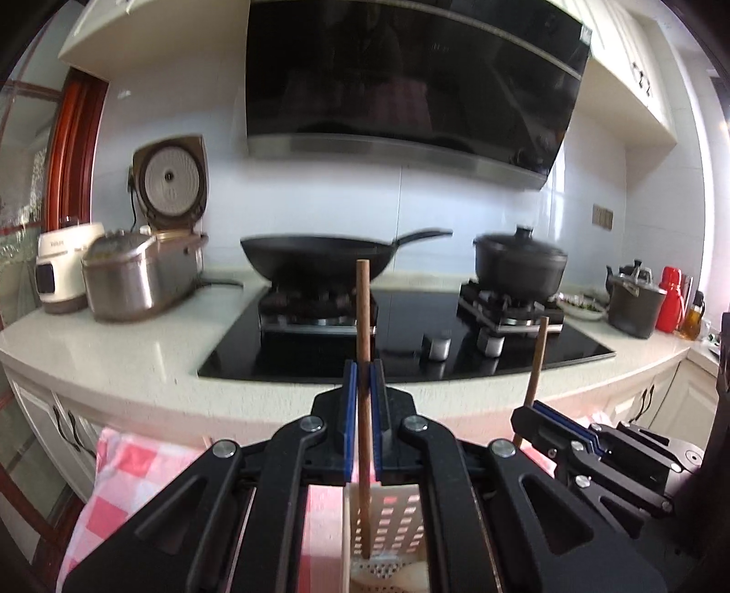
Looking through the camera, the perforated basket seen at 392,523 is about 0.167 m away.
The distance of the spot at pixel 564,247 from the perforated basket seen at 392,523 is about 1.148 m.
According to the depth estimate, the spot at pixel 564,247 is 0.913 m from the camera.
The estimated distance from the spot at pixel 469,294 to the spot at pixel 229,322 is 0.546 m.
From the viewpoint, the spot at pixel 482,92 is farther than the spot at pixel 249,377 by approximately 0.186 m.
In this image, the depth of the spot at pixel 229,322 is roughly 0.501 m.
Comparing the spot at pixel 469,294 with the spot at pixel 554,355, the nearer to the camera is the spot at pixel 554,355.
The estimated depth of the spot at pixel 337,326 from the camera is 0.490 m.
